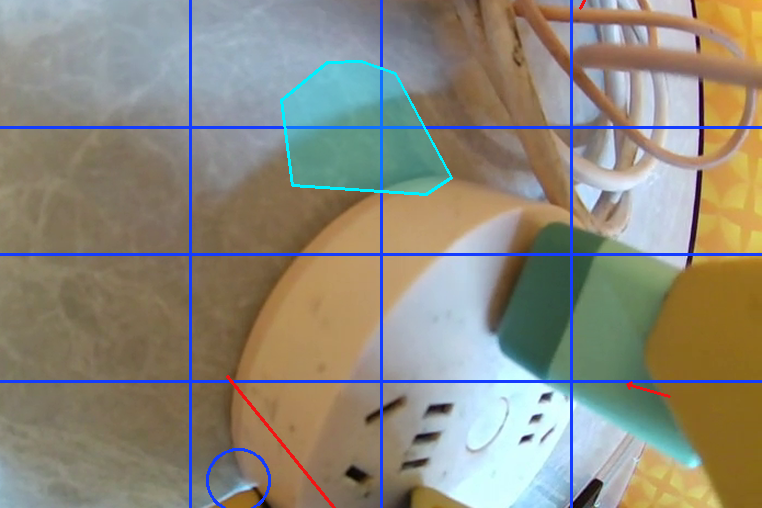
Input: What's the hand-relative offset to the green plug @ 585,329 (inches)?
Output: Right: 1.5 in, up: 1.9 in, back: 0.3 in
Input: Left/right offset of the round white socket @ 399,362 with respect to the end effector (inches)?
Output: Right: 0.3 in
